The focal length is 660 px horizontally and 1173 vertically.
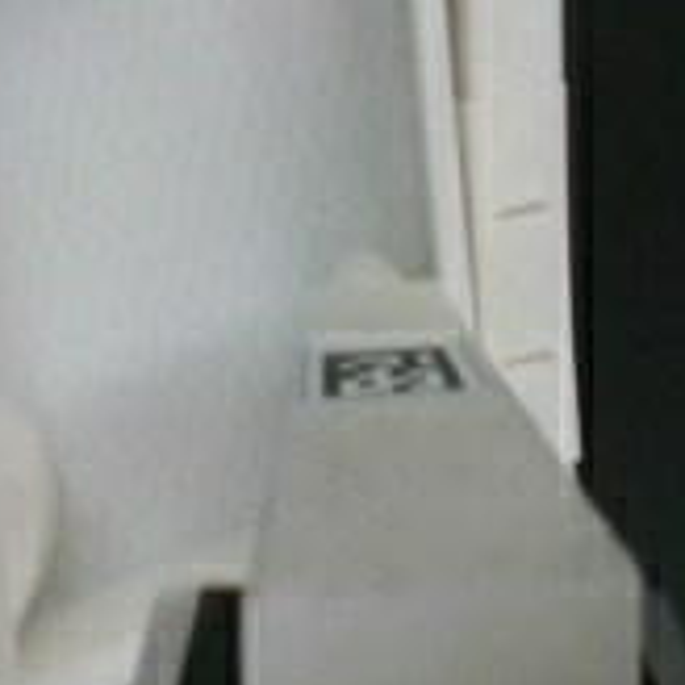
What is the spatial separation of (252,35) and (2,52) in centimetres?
6.3

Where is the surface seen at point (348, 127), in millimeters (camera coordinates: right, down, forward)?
(2, -32, 172)

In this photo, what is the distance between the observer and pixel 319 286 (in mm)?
178

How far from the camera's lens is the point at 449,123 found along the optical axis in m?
0.15

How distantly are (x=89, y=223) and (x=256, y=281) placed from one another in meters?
0.04

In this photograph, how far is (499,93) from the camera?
14.5cm

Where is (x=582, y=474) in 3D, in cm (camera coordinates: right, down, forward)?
(6.8, 2.1, 18.6)

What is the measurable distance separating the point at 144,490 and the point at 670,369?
147 millimetres

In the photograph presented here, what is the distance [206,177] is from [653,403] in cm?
12.8

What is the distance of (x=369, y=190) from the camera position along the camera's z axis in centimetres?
17.4

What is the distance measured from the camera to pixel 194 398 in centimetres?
18.2

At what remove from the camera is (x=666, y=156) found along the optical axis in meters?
0.17

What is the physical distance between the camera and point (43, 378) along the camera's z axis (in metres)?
0.18

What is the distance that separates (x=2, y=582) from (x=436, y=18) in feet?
0.40

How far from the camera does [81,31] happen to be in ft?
0.55

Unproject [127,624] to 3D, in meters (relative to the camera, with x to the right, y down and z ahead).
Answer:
(-0.056, 0.041, 0.176)

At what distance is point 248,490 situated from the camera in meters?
0.18

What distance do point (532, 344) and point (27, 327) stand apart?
0.13m
